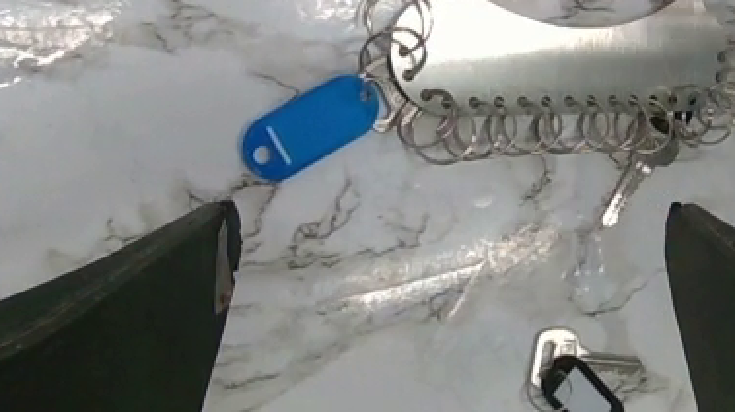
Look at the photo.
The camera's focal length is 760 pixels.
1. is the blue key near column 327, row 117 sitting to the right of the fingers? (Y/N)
N
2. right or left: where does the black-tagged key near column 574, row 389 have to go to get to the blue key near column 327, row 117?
left
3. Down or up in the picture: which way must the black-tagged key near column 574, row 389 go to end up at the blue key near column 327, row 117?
up
